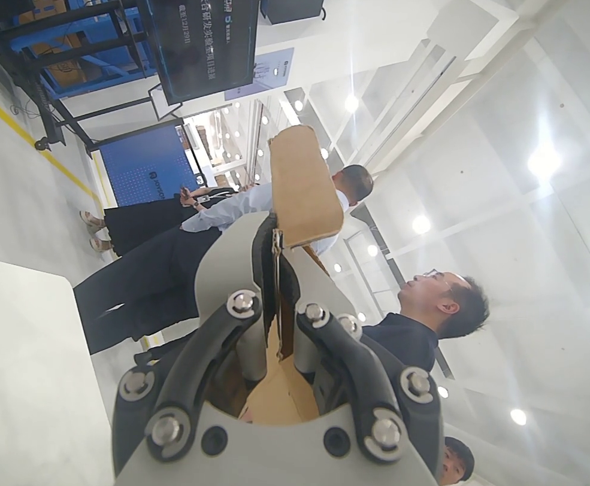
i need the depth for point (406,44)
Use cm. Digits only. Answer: 390.0
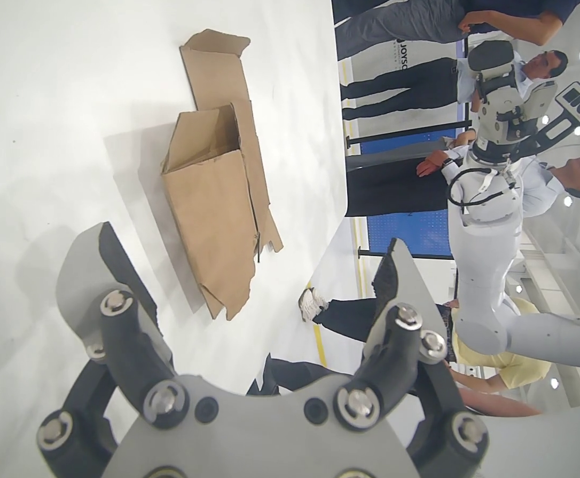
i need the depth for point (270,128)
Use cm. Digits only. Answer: 30.4
